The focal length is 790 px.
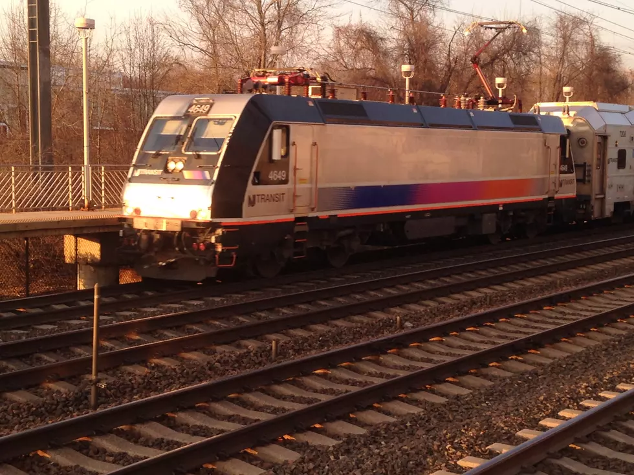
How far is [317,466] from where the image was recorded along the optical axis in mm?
6223

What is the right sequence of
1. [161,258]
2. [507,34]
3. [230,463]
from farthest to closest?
[507,34], [161,258], [230,463]

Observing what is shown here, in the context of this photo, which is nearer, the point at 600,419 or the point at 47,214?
the point at 600,419

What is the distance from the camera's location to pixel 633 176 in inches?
981

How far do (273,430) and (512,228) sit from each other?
1592 cm

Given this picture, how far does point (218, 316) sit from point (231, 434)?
4832 millimetres

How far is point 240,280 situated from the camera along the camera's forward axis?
46.8 feet

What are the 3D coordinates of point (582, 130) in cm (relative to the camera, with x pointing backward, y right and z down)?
(-2302, 770, -310)

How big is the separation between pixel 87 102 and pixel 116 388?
32.6ft

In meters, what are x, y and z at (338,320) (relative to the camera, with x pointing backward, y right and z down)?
(-11.39, 0.31, 1.19)

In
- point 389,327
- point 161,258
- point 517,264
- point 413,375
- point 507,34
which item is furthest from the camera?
point 507,34

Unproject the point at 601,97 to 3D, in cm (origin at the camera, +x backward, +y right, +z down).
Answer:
(-5353, 1923, -943)

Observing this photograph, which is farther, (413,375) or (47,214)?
(47,214)

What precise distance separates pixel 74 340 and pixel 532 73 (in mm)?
46059

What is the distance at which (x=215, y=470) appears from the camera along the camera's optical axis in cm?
613

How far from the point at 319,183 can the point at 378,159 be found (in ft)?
6.00

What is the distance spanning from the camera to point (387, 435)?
6.93m

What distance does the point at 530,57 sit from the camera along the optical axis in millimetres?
46250

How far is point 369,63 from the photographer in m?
39.1

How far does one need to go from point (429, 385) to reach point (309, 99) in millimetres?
7235

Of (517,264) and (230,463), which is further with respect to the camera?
(517,264)

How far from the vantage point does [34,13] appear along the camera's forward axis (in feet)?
54.2

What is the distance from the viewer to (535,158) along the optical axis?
66.3ft
